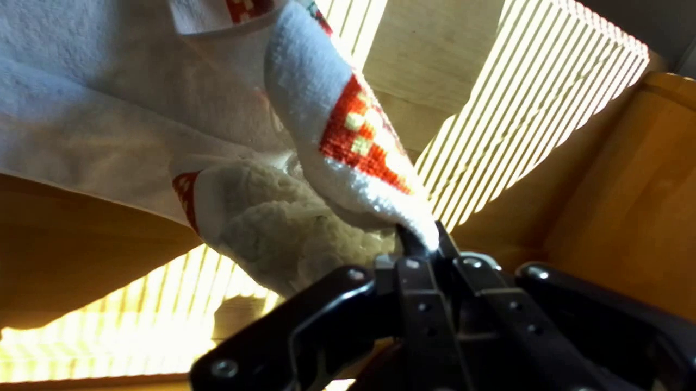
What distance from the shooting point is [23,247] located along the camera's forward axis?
340 mm

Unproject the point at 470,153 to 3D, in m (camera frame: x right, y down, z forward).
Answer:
(0.139, -0.052, 0.464)

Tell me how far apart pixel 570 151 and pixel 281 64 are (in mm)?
483

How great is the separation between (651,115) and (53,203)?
64.4 centimetres

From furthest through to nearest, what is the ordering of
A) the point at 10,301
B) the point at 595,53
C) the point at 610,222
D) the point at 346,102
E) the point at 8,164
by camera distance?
the point at 610,222
the point at 595,53
the point at 10,301
the point at 8,164
the point at 346,102

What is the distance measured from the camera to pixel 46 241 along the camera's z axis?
1.131 ft

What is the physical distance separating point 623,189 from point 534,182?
109mm

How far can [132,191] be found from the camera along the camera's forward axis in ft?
1.124

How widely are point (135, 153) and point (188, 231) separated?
94 millimetres

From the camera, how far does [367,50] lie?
35.6 cm

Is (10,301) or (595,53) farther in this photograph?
(595,53)

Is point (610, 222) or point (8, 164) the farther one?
point (610, 222)

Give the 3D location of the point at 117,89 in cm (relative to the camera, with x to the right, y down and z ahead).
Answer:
(-17.5, -8.1, 29.8)

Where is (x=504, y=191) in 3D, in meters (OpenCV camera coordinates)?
(0.198, -0.008, 0.515)

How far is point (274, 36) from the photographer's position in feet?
0.501

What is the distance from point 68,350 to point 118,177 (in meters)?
0.211

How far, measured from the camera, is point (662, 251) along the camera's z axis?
466 mm

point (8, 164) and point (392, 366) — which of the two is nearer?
point (392, 366)

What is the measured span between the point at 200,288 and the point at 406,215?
341mm

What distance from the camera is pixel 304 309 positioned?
0.104 metres

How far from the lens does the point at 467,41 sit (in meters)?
0.391

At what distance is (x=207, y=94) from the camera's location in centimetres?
32.2

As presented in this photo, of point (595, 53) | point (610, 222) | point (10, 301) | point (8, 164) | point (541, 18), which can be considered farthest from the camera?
point (610, 222)
